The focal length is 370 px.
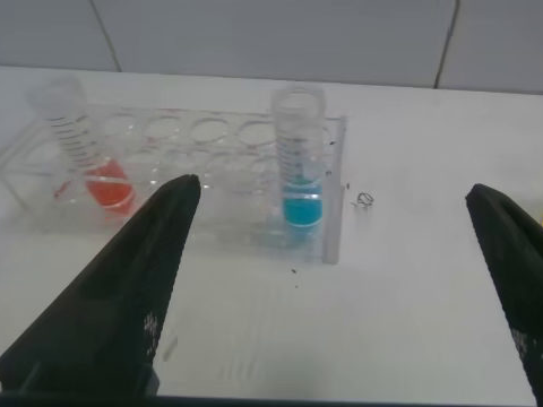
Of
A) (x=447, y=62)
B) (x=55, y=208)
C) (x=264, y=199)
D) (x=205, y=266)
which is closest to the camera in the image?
(x=205, y=266)

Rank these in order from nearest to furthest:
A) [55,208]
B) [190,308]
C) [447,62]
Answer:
[190,308] < [55,208] < [447,62]

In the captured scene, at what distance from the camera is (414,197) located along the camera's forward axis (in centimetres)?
30.9

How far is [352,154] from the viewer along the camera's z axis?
0.354 metres

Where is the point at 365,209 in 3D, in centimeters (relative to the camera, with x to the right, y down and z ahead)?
(8.0, 0.5, 30.4)

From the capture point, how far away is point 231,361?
0.753ft

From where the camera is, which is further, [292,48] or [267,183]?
[292,48]

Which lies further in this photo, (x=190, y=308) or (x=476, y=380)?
(x=190, y=308)

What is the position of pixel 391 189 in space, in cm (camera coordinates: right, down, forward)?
(10.7, -1.2, 31.7)

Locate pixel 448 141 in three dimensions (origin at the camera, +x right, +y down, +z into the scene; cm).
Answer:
(17.8, -6.2, 35.6)

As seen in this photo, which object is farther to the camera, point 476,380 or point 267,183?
point 267,183

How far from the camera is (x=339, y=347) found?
228 mm

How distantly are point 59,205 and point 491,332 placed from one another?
358 millimetres

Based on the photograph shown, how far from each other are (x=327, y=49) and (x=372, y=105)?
0.272ft

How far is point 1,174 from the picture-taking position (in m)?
0.377

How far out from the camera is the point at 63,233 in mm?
316

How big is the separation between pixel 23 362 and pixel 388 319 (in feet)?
0.707

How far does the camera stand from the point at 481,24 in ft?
1.180

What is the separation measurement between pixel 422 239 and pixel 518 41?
257 millimetres

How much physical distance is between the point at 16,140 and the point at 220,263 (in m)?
0.293

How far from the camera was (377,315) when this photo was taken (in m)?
0.240

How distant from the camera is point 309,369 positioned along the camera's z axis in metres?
0.221

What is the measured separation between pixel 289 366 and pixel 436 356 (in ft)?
0.299
